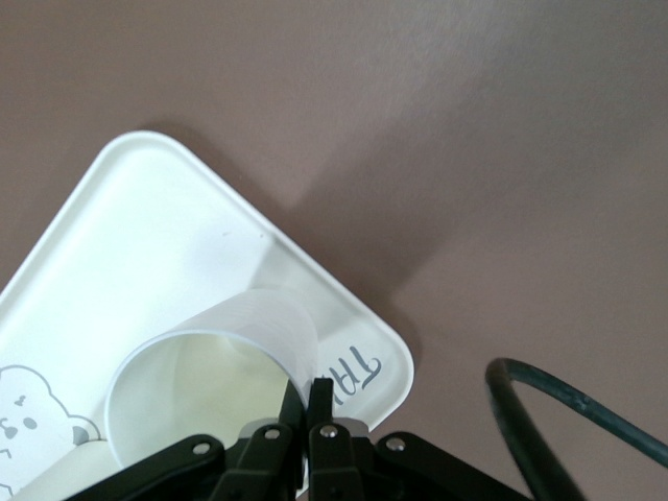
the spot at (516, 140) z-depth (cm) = 21
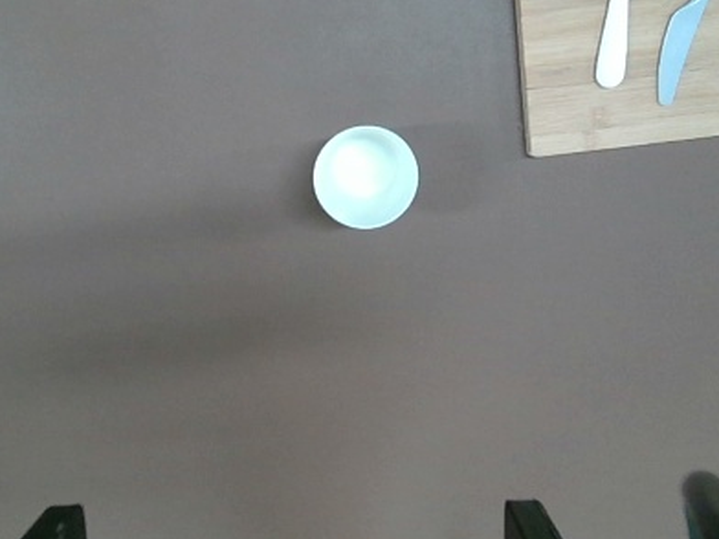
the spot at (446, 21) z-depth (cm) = 57
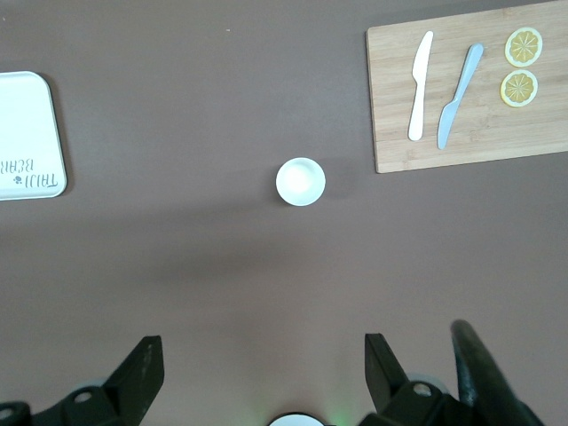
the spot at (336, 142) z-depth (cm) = 61
